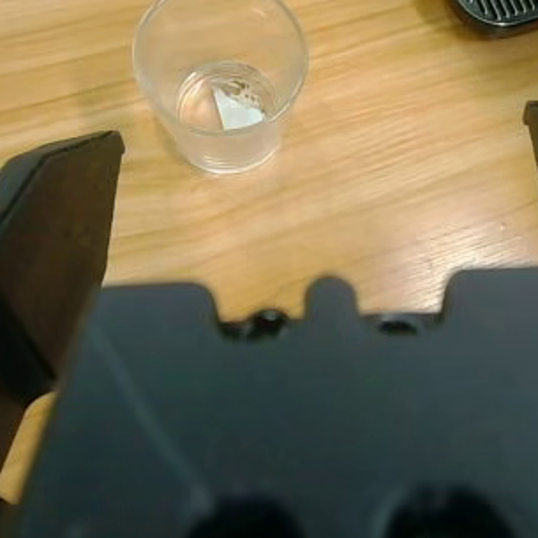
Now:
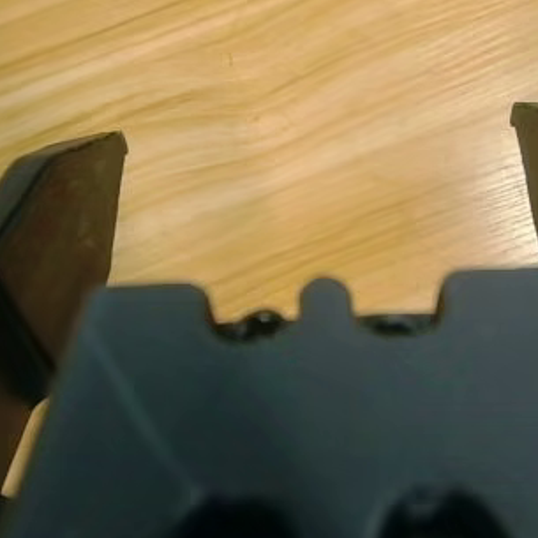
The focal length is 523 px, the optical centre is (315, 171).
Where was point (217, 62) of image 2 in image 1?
[159, 137]
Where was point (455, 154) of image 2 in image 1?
[374, 230]
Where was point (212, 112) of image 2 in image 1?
[150, 182]
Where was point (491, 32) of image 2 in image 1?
[404, 127]
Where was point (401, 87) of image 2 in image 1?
[327, 169]
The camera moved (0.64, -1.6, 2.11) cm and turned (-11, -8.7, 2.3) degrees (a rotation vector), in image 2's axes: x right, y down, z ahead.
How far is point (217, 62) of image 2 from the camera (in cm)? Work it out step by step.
In image 1: (159, 137)
Lens distortion: small
Corrected for the turn = (159, 137) rotated by (11, 8.7, -2.3) degrees = (236, 41)
Parallax in y = 41 − 62 = -21 px
Pixels from centre = 41 − 171 = -130 px
Depth = (focal length × move down − pixels from centre × move ahead) / parallax = (523 × (-1.6) − (-130) × 2.11) / (-21) = (-836.8 − (-274.3)) / (-21) = -562.5 / (-21) = 26.8 cm
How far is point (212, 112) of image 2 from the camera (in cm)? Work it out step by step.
In image 1: (150, 182)
Lens distortion: small
Corrected for the turn = (150, 182) rotated by (11, 8.7, -2.3) degrees = (231, 87)
Parallax in y = 87 − 112 = -25 px
Pixels from centre = 87 − 171 = -84 px
Depth = (focal length × move down − pixels from centre × move ahead) / parallax = (523 × (-1.6) − (-84) × 2.11) / (-25) = (-836.8 − (-177.24)) / (-25) = -659.56 / (-25) = 26.4 cm
